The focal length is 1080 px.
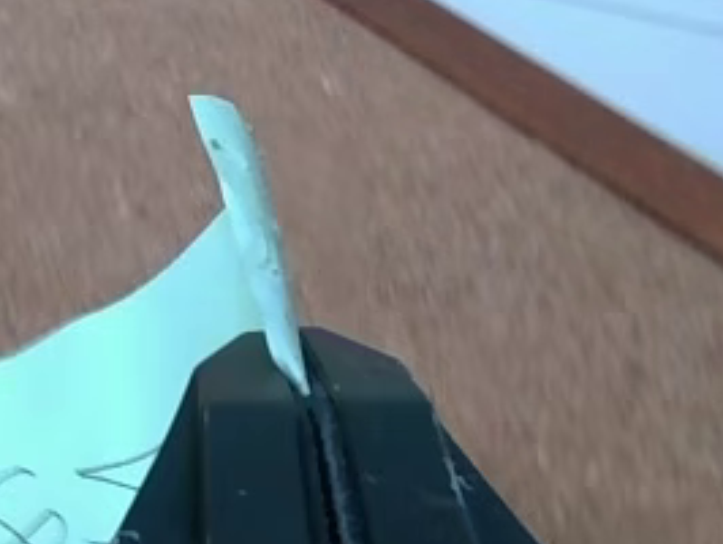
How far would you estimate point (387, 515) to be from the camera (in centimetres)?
6.8

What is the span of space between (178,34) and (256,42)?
0.02 meters

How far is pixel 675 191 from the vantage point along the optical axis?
215mm

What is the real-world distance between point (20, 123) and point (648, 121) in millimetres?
138

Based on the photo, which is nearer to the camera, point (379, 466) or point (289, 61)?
point (379, 466)

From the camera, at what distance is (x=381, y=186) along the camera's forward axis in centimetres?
21.8

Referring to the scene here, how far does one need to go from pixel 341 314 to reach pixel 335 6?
10.5cm

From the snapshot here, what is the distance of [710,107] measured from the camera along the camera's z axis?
250 mm

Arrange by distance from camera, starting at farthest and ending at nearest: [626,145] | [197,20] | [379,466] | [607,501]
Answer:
[197,20]
[626,145]
[607,501]
[379,466]

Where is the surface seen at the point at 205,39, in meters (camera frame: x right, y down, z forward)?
(-0.038, -0.056, 0.257)

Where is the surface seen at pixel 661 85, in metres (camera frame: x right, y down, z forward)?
(0.066, -0.042, 0.255)

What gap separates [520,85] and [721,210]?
0.05 metres

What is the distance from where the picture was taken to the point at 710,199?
0.21m

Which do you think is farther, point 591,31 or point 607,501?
point 591,31

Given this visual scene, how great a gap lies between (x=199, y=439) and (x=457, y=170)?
15.4 centimetres

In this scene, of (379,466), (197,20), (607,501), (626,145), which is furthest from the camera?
(197,20)

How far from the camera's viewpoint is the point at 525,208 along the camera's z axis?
213 millimetres

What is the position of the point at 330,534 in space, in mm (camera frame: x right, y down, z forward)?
(-2, 17, 69)

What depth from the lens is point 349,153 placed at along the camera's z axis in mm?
225

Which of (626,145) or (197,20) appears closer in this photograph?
(626,145)

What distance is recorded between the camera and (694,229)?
0.21 meters

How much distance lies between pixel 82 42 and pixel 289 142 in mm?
67

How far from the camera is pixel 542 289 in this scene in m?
0.20
